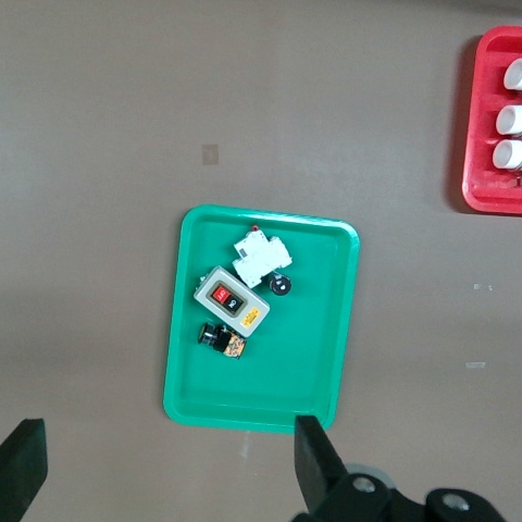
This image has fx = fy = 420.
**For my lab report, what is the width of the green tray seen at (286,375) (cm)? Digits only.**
26.4

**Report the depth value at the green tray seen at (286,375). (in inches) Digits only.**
25.9

